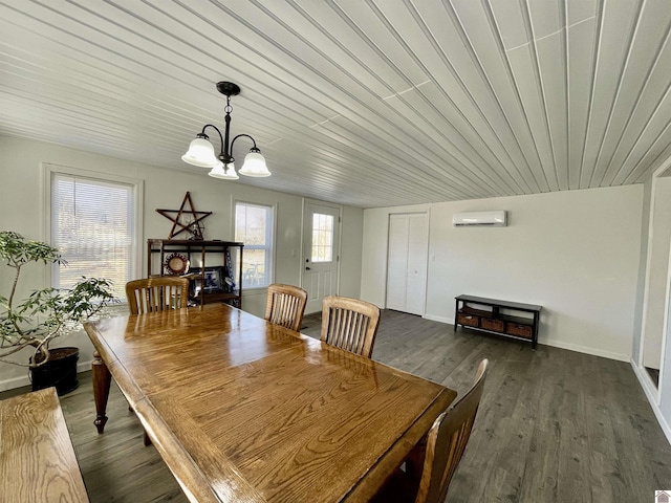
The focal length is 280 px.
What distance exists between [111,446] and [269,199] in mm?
3293

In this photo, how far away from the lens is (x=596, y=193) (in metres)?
3.60

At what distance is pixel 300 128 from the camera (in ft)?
6.62

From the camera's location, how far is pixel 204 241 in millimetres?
3188

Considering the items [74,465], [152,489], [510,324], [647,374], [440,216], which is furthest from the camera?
[440,216]

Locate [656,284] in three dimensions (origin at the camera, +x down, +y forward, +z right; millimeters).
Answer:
(325, 2725, 3164)

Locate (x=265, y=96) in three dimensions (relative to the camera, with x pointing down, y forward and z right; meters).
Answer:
(-0.90, 1.60, -0.40)

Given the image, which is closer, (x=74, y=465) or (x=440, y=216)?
(x=74, y=465)

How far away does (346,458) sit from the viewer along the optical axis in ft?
2.44

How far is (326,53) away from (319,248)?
13.4ft

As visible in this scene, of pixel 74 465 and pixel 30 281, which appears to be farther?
pixel 30 281

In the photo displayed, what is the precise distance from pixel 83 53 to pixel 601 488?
3512 millimetres

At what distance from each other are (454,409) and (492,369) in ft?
10.1

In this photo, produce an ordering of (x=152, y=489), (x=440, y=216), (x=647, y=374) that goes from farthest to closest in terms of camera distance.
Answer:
(x=440, y=216), (x=647, y=374), (x=152, y=489)

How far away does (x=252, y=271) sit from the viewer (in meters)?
4.22

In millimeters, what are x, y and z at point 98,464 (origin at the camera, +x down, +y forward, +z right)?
(1268, 1645, -1411)

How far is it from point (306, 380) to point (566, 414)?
8.00 feet

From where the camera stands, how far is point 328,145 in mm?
2314

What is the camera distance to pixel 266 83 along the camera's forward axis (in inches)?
57.9

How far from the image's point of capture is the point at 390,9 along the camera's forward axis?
1.00 metres

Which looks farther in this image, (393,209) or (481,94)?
(393,209)

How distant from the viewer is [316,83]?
1456 millimetres

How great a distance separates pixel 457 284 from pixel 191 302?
410cm
